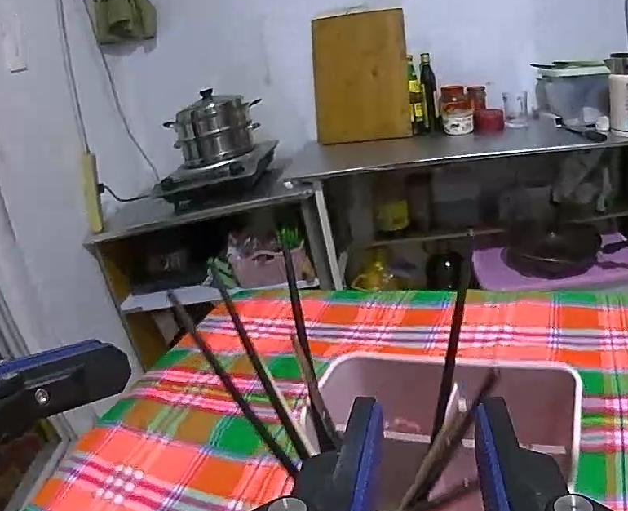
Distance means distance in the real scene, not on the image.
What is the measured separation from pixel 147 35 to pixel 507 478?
74.75 inches

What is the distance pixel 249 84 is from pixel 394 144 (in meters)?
0.584

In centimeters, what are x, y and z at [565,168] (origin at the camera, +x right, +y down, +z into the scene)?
(79.7, -29.3, 145.8)

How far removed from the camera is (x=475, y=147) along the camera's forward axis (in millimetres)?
1315

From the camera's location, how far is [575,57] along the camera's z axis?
1474mm

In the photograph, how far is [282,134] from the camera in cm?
176.9

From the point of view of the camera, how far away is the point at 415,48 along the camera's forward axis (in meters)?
1.574

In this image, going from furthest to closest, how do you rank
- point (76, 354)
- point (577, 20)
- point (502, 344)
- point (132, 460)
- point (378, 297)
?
point (577, 20)
point (378, 297)
point (502, 344)
point (132, 460)
point (76, 354)

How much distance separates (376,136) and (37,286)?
3.798 ft

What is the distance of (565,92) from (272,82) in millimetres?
983

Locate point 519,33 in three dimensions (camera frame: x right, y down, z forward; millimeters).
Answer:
(657, -770, 1482)

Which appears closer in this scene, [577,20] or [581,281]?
[581,281]

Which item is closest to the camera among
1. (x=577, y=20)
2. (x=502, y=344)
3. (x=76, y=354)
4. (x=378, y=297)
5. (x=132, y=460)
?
(x=76, y=354)

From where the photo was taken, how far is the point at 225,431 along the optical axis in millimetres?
468

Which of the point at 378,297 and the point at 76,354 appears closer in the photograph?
the point at 76,354

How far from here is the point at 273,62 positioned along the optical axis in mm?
1674

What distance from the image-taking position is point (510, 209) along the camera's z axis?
1.584 m

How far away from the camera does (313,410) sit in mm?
279

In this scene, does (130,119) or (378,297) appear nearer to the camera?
(378,297)

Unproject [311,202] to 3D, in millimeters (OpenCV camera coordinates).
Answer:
(-10, -143, 1357)

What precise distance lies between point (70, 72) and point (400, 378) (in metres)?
1.550

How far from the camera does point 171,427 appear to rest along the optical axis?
49.1 centimetres

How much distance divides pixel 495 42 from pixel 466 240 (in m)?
0.694
